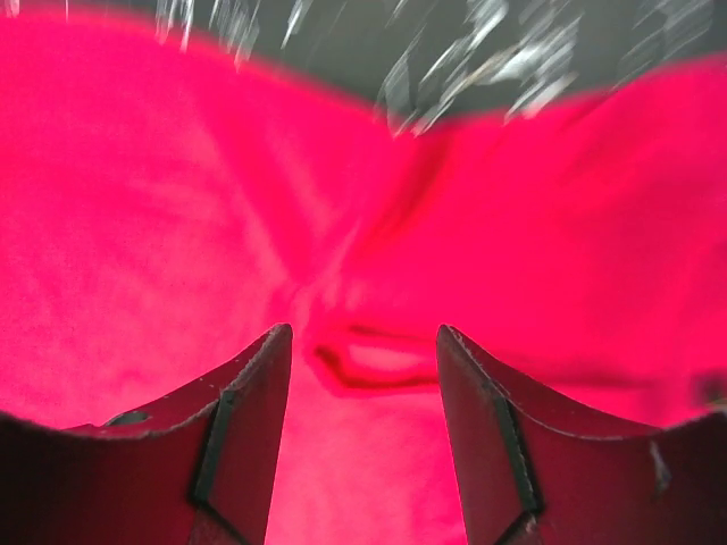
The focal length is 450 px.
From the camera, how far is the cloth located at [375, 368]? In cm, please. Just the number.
24.5
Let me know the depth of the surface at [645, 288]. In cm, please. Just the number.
19.7
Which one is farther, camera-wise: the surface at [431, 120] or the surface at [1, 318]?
surface at [1, 318]
